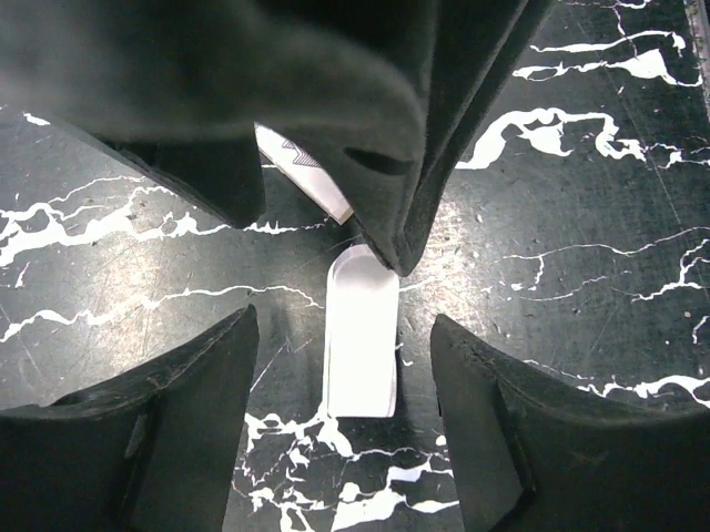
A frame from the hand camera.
the spot at (690, 99) depth beyond the spot at (236, 403) = 8 centimetres
the spot at (232, 193) depth beyond the spot at (168, 467) = 6 centimetres
the spot at (600, 176) range from camera = 20 centimetres
the spot at (232, 193)–the spot at (690, 99) distance = 21 centimetres
the spot at (579, 247) z-depth = 19 centimetres
the spot at (358, 451) distance to camera = 18 centimetres
